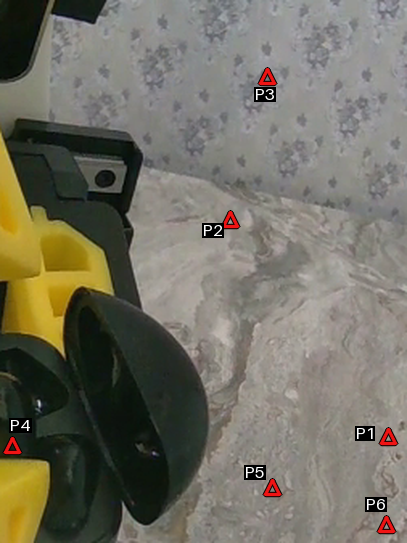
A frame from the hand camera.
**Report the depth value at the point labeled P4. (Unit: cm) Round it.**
10cm, roughly.

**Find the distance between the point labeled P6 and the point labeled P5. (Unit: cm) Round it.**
It's about 7cm.

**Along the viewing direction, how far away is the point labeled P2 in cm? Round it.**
Roughly 67cm from the viewpoint.

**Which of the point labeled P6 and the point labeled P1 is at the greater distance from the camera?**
The point labeled P1 is further.

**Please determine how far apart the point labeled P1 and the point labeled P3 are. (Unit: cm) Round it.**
Somewhere around 46cm.

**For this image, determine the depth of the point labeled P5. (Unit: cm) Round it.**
The depth is 36cm.

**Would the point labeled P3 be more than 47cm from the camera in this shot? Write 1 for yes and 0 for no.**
1

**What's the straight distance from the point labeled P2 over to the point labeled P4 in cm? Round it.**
The distance is about 58cm.

